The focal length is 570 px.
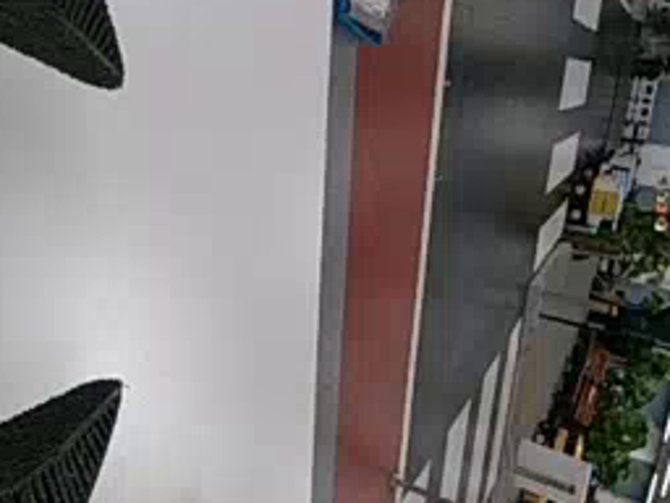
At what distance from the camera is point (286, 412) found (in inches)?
19.77

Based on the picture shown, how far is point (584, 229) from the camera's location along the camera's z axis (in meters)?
8.333

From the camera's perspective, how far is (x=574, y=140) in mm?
7595

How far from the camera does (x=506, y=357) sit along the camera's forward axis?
6.177 meters

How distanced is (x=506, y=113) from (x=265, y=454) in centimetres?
414.0

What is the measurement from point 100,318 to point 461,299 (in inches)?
154.77

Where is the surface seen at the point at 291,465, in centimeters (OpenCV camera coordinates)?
(-4.0, 19.6, 52.8)

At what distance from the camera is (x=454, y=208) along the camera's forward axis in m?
3.499

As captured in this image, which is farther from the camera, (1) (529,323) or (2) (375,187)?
(1) (529,323)

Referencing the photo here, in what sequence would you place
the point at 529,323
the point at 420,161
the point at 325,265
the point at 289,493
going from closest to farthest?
the point at 289,493 → the point at 325,265 → the point at 420,161 → the point at 529,323

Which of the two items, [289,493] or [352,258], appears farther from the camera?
[352,258]

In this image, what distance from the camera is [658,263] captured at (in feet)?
26.613

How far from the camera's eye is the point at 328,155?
204.7 cm

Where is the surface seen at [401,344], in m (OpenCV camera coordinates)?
(0.369, 0.510, 3.139)

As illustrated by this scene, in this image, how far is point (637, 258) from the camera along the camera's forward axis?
8.144 m

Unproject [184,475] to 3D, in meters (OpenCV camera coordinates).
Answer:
(-0.105, 0.156, 0.403)

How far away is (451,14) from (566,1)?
10.998 ft

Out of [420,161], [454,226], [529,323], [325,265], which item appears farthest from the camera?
[529,323]

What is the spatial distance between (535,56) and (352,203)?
125.20 inches

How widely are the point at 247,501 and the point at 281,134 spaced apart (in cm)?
30.2

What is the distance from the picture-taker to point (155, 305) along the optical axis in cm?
34.8

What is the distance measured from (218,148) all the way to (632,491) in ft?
50.313
